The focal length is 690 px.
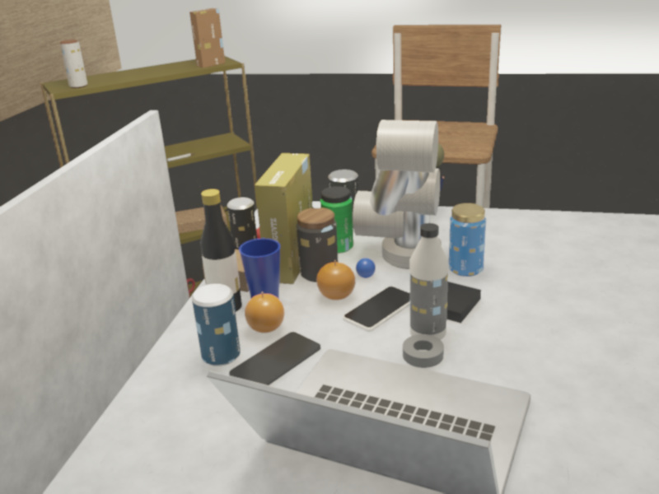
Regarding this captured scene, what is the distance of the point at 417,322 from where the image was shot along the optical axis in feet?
3.804

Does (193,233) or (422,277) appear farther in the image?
(193,233)

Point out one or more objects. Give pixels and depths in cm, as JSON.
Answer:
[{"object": "cup", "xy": [261, 267], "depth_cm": 124.5}, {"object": "box", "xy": [284, 207], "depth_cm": 129.1}, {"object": "can", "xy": [242, 221], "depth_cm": 139.6}, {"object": "phone", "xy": [276, 359], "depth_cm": 113.3}]

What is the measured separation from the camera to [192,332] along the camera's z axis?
1.233m

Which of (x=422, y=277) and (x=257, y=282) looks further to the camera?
(x=257, y=282)

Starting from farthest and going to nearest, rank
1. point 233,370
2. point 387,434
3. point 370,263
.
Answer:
point 370,263 → point 233,370 → point 387,434

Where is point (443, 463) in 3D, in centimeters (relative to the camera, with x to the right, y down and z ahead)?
(12.7, 24.1, 77.4)

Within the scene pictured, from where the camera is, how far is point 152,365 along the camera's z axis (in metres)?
1.149

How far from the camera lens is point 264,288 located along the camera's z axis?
4.170ft

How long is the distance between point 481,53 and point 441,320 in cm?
182.8

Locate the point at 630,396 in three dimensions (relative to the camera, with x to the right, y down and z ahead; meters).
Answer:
(0.442, 0.219, 1.020)

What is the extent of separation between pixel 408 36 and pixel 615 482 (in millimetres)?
2196

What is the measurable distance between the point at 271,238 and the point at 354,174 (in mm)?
306

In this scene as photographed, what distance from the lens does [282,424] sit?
87.0 cm

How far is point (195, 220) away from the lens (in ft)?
8.009

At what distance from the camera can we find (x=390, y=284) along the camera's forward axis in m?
1.346

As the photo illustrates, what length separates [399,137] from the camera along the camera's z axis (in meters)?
1.249

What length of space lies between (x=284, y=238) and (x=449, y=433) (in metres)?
0.684
